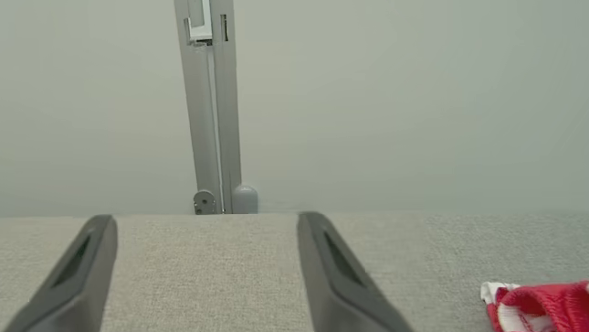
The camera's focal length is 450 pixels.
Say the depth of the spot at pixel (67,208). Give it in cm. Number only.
72.0
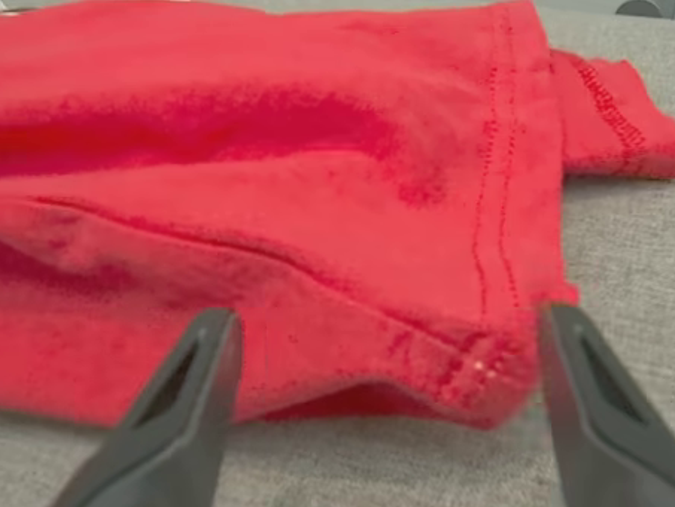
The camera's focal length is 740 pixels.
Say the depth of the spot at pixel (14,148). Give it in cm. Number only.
15.4
